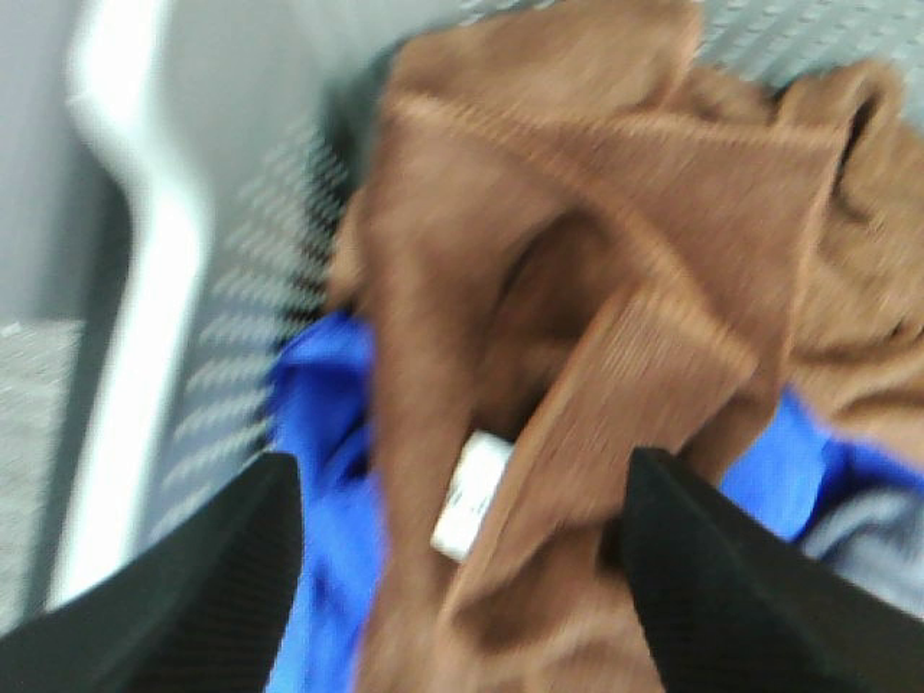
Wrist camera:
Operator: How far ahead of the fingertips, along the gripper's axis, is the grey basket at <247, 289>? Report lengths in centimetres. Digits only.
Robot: 6.4
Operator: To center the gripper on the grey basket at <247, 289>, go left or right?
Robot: left
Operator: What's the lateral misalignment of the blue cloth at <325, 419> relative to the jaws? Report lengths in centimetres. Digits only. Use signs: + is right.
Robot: -3.9
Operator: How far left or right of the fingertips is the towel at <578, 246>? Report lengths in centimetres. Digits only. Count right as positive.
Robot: +3.5
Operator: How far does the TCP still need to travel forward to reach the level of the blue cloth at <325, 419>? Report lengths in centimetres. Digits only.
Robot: 8.9
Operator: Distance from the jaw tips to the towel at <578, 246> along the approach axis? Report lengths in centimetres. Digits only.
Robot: 9.5
